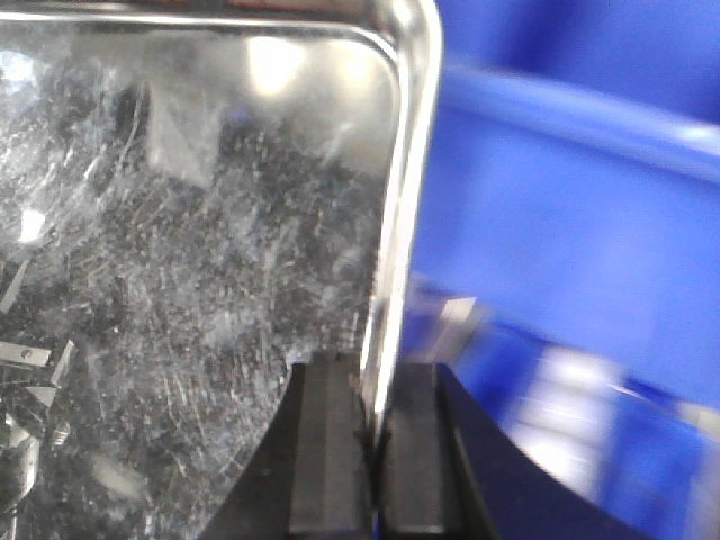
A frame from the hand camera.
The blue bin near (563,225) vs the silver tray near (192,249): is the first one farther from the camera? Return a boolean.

True

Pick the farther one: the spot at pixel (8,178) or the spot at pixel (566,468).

The spot at pixel (566,468).

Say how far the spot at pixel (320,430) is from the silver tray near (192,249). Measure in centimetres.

8.9cm.

